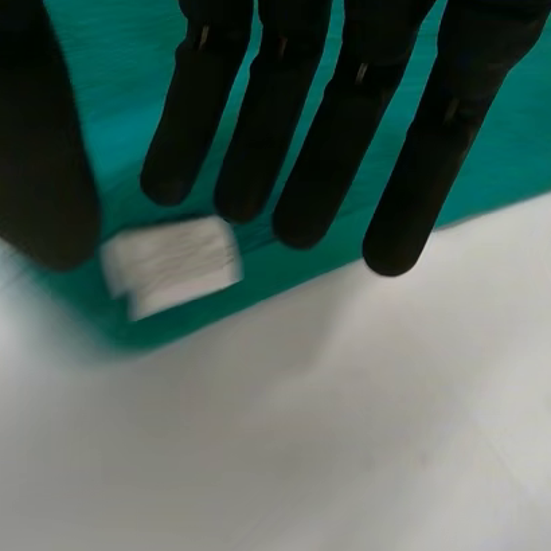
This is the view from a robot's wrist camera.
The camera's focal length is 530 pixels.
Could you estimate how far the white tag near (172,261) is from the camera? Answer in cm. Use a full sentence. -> The white tag near (172,261) is at a depth of 18.8 cm.
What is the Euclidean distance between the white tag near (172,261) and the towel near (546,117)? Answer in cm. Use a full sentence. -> distance from the white tag near (172,261) to the towel near (546,117) is roughly 24.7 cm
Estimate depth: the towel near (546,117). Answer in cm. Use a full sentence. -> The distance from the camera to the towel near (546,117) is 29.9 cm.
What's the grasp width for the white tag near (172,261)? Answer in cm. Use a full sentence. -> The white tag near (172,261) measures 3.0 cm across.
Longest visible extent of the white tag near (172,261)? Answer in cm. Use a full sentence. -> From one end to the other, the white tag near (172,261) is roughly 5.2 cm.
